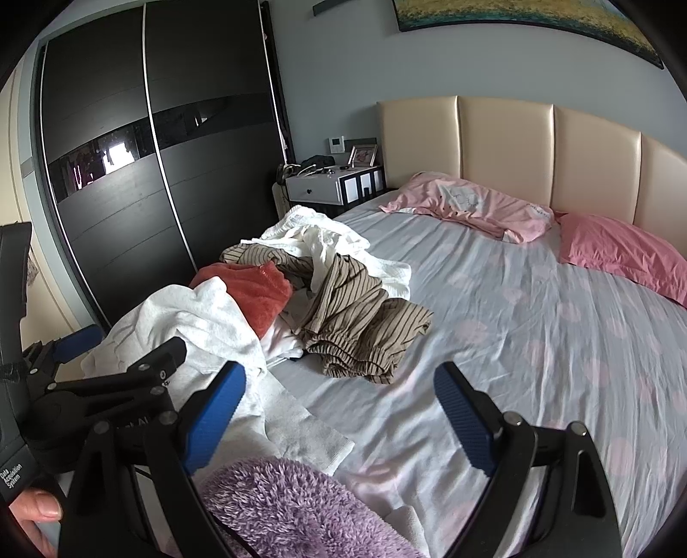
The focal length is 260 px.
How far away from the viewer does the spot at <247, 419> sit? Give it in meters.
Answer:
~0.322 meters
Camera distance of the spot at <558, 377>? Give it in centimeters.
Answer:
~31.6 centimeters
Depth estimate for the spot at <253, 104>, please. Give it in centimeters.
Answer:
~142.2 centimeters
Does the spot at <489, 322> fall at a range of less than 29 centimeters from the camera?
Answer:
No
